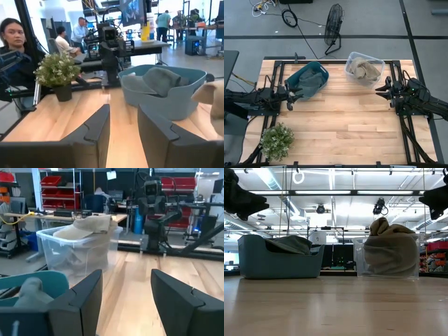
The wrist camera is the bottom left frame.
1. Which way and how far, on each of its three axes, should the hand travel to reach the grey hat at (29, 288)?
Left by 4.8 in; down by 2.5 in; forward by 3.1 in.
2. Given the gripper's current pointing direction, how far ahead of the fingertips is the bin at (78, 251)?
About 11.8 in.
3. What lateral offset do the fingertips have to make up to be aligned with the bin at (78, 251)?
Left by 4.1 in.
